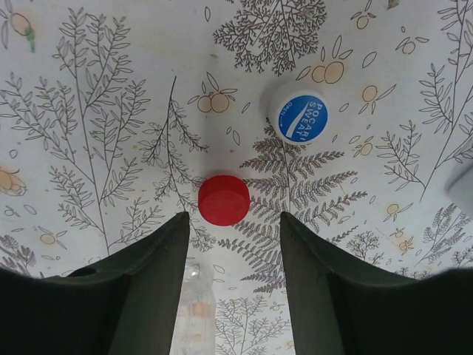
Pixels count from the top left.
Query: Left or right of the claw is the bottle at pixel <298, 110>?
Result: right
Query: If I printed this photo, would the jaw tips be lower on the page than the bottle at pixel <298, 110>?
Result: yes
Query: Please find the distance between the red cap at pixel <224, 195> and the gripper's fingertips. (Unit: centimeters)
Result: 2.1
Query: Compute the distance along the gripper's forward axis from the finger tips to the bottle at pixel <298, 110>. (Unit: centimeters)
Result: 3.5
